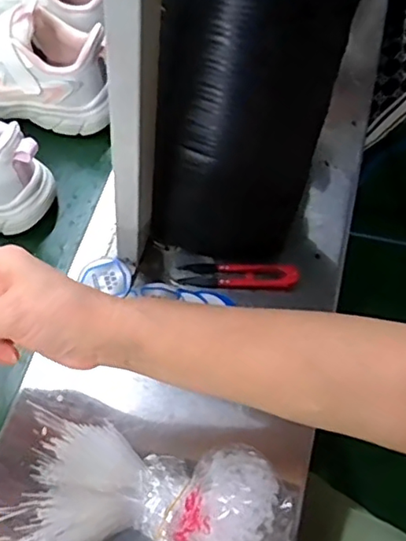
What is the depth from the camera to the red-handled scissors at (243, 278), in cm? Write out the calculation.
Edge pixels: (172, 275), (300, 277)
Real span across the view ≈ 11.5 cm
Span in the image = sqrt((300 - 172)^2 + (277 - 275)^2) = 128 px
Focal length ≈ 580 px
Distance from the camera = focal length * real span / span in the image = 580 * 11.5 / 128 = 52.1 cm
